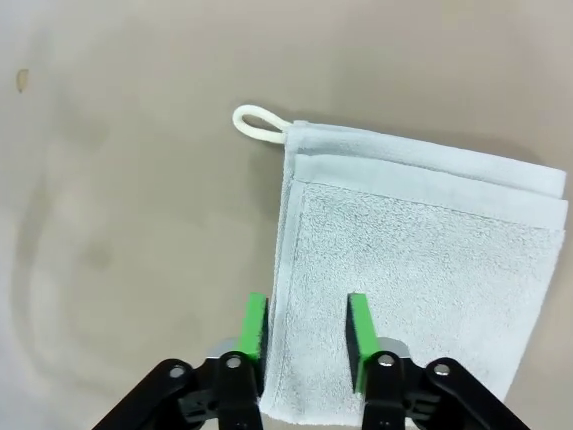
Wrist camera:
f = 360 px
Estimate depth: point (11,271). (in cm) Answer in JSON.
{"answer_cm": 25.6}

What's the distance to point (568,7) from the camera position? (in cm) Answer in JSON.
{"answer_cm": 16.1}

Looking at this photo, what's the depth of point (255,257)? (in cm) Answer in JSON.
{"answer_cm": 22.1}

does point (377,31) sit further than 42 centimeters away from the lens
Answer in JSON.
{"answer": false}

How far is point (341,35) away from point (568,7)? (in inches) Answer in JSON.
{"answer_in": 6.6}

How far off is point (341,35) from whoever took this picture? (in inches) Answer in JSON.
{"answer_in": 7.4}

